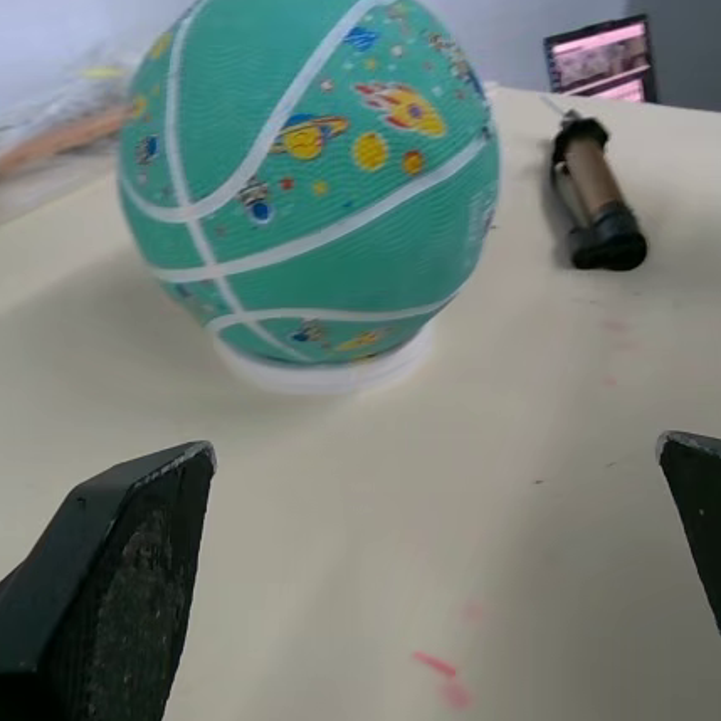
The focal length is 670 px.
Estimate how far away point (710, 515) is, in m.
0.088
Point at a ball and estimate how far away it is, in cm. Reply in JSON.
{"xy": [315, 175], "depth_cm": 22.2}
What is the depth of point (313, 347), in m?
0.270
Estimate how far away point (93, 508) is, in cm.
6.9
